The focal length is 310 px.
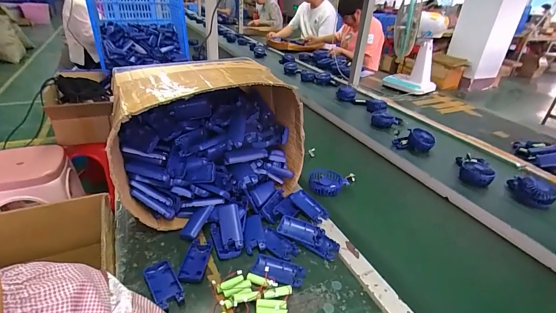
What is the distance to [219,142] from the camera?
2.274ft

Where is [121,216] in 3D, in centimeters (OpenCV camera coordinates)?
(-35.3, 13.4, 69.3)

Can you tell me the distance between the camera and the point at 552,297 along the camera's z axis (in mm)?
592

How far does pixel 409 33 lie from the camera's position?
150.2cm

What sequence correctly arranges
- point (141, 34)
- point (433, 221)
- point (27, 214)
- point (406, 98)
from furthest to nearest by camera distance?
point (141, 34) → point (406, 98) → point (433, 221) → point (27, 214)

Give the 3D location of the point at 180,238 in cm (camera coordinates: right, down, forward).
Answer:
(-20.0, 16.8, 63.2)

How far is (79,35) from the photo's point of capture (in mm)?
2111

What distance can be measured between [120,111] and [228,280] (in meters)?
0.34

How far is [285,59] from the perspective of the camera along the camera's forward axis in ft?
6.75

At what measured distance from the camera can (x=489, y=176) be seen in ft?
2.87

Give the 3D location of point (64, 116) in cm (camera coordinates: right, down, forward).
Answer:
(-95.1, -17.8, 137.2)

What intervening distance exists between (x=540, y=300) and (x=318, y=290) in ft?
1.46

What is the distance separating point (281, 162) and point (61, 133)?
1.24m

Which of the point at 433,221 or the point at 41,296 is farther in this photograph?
the point at 433,221

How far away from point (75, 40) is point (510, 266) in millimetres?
2722

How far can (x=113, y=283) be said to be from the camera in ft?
1.20

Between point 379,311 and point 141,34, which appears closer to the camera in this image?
point 379,311

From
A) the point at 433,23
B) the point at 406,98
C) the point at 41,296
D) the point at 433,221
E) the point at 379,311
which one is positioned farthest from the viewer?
the point at 406,98

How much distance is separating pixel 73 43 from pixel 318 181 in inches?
91.98

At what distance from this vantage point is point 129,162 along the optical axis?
2.118ft

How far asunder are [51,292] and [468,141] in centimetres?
117.9

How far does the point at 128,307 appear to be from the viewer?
0.34 meters

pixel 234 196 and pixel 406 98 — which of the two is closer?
pixel 234 196
